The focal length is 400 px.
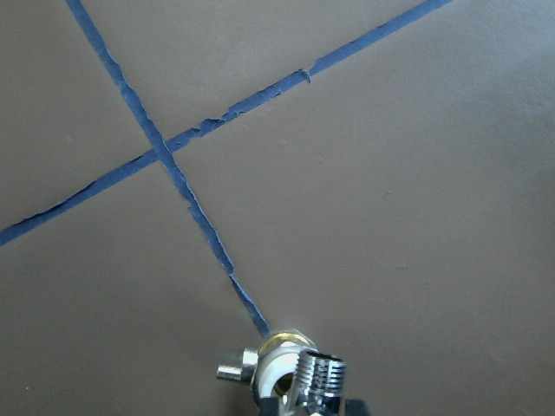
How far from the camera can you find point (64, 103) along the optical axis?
0.303 m

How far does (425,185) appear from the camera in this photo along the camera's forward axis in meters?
0.307

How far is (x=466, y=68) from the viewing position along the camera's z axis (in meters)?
0.326

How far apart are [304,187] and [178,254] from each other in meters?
0.105

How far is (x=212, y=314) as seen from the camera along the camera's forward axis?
283 millimetres

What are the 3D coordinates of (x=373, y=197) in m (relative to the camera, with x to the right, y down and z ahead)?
(0.072, -0.007, 0.303)

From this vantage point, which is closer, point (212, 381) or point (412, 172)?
point (212, 381)

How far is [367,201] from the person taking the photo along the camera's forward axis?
11.92 inches

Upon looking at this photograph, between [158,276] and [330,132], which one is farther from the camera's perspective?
[330,132]

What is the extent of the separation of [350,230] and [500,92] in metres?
0.169

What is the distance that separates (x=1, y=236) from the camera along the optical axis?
0.932 feet

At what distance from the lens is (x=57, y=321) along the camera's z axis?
277 mm

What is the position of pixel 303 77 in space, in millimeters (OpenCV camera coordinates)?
(19, -102, 316)

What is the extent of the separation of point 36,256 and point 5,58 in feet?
0.512

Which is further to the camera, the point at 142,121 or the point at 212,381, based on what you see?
the point at 142,121

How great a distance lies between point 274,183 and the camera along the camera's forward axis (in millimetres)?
301

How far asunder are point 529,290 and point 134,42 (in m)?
0.355

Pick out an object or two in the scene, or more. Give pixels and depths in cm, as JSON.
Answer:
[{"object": "valve", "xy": [275, 367], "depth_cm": 19.8}, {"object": "threaded silver stub", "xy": [318, 373], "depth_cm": 15.2}]
